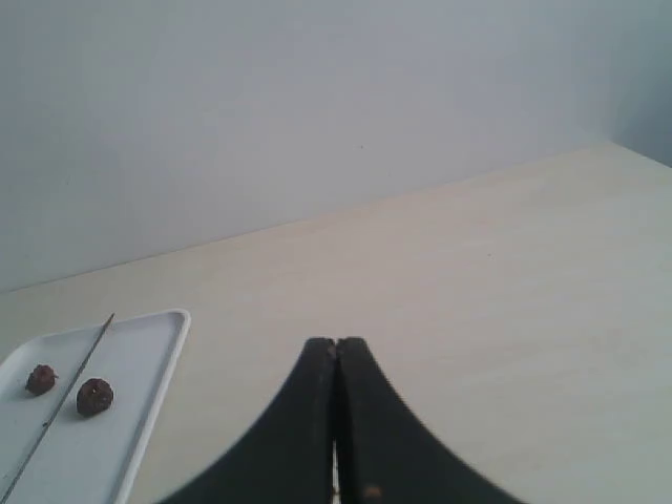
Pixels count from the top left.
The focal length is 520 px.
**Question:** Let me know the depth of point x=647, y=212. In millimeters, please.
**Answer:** 531 millimeters.

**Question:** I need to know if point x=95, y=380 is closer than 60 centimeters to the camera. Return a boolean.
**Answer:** True

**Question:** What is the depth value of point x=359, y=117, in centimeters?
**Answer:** 64.3 centimeters.

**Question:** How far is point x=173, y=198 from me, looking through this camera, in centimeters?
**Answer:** 67.2 centimeters.

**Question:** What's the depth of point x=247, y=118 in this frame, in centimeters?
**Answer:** 63.1 centimeters.

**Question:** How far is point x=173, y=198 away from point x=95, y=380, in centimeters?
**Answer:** 29.0 centimeters.

